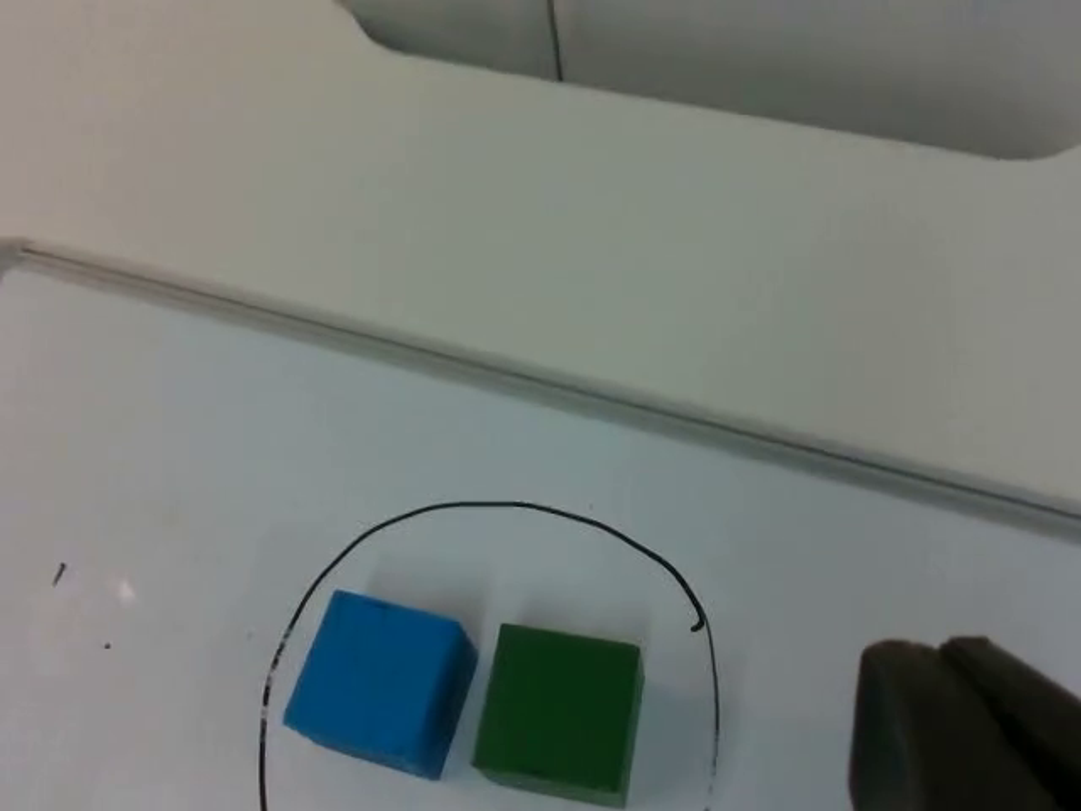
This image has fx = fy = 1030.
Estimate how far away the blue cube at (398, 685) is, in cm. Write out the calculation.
True span ≈ 6.1 cm
Edges: (308, 657), (461, 706)
Span in the image = √((461 − 308)² + (706 − 657)²) = 161 px
Depth = focal length × true span / span in the image = 1030 × 6.1 / 161 = 39.0 cm
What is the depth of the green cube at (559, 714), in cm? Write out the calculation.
True span ≈ 5.0 cm
Edges: (487, 702), (636, 727)
Span in the image = √((636 − 487)² + (727 − 702)²) = 151 px
Depth = focal length × true span / span in the image = 1030 × 5.0 / 151 = 34.1 cm
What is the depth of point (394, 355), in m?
0.474
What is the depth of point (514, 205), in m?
0.504
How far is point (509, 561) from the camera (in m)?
0.423
